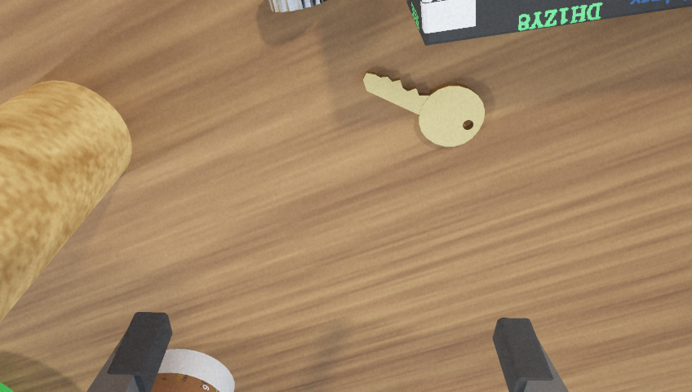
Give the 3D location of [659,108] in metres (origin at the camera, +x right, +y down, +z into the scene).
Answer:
(0.116, -0.032, 0.183)

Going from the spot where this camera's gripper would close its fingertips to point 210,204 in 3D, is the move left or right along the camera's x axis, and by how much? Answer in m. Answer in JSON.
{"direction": "left", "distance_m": 0.055}

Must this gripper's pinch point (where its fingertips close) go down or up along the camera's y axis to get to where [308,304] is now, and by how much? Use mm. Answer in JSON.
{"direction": "down", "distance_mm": 23}

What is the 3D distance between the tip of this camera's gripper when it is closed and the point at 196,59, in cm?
11.2

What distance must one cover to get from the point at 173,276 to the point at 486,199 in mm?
145

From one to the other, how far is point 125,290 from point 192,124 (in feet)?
0.32

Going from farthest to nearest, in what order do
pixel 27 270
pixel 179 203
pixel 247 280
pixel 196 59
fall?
pixel 247 280
pixel 179 203
pixel 196 59
pixel 27 270

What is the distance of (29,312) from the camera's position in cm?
24.5

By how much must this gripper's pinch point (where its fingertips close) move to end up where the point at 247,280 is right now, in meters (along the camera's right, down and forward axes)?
(-0.043, 0.010, 0.118)

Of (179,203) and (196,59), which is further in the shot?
(179,203)

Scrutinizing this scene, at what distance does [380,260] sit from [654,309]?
0.439 ft

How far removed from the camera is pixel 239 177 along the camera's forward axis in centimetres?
20.2

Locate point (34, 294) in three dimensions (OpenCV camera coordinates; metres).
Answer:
(-0.150, 0.048, 0.239)

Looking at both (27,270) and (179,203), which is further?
(179,203)

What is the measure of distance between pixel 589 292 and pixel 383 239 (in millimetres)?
101

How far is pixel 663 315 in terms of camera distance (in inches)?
9.36

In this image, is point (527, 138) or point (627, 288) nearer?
point (527, 138)

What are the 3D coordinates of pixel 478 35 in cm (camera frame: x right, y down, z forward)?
(3.2, -3.8, 11.8)

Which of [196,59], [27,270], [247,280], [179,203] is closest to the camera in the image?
[27,270]

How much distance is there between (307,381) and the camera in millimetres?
269

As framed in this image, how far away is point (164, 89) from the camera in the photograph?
0.600ft

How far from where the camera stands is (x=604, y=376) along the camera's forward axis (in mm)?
262

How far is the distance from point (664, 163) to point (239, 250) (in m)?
0.18

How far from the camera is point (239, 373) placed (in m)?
0.27

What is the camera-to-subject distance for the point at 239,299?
0.780 ft

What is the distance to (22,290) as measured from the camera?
5.29 inches

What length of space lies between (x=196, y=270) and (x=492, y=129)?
14.4 centimetres
